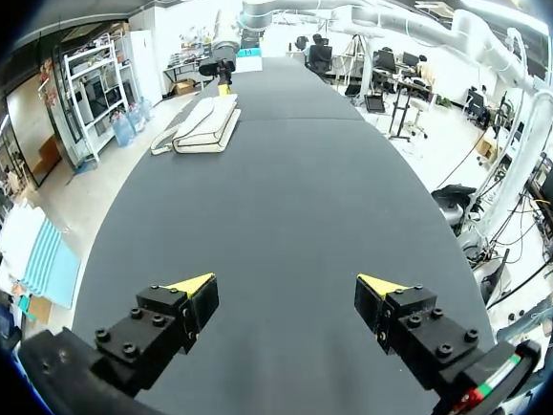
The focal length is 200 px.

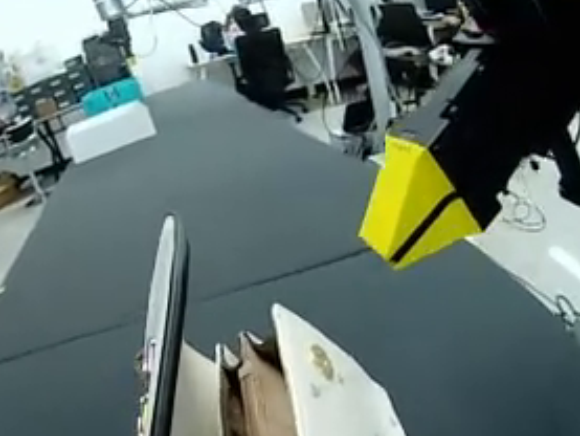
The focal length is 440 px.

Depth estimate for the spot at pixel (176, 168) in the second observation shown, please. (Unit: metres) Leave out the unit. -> 1.056
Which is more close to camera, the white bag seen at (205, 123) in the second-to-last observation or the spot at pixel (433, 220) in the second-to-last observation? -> spot at pixel (433, 220) in the second-to-last observation
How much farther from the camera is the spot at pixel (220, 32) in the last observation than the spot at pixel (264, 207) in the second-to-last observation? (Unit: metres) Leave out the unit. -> 4.462
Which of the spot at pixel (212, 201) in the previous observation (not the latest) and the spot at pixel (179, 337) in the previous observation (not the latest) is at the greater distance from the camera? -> spot at pixel (212, 201) in the previous observation (not the latest)
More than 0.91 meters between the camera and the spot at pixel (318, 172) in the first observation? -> no
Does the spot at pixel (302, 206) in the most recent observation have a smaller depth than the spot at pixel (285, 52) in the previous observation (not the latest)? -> yes
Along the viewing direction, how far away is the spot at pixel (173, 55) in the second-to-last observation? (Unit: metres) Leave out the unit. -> 3.568
